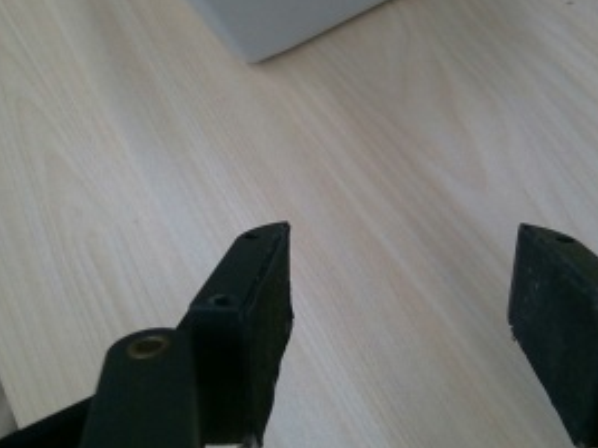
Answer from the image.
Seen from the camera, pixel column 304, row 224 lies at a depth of 221 millimeters.
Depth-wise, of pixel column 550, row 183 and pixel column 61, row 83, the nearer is pixel column 550, row 183.
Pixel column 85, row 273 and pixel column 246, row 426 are 195 millimeters apart.
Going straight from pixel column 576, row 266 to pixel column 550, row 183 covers 136 millimeters.
